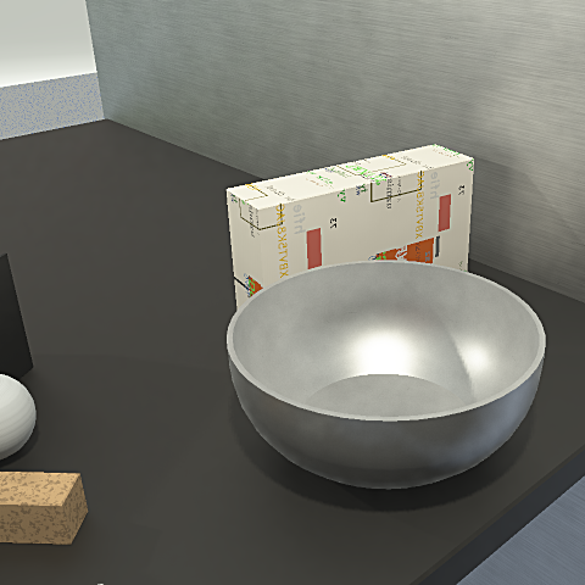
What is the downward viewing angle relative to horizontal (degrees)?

about 27 deg

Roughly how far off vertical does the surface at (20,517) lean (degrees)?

about 0 deg

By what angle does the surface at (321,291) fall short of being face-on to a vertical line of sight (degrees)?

about 85 deg

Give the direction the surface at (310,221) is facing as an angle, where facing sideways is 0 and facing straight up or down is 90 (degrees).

about 0 deg

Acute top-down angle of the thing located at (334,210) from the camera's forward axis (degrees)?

about 61 deg

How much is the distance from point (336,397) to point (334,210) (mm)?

about 154 millimetres

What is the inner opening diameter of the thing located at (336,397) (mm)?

about 194 millimetres

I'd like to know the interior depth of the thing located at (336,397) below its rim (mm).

about 76 millimetres

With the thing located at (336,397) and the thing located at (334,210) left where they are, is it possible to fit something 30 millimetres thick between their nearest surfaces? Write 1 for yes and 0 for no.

1

